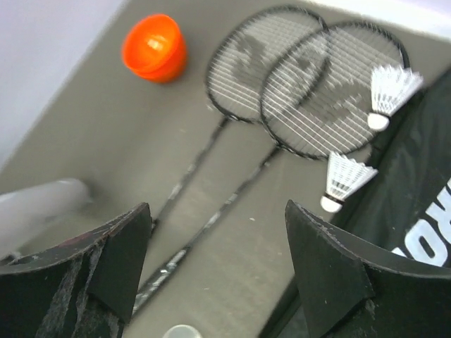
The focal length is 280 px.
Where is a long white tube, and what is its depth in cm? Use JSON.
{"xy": [27, 209], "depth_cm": 37.8}
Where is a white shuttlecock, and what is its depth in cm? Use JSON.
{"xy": [348, 175], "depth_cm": 35.9}
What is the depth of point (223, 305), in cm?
39.8
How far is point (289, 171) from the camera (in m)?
0.423
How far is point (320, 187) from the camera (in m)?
0.403
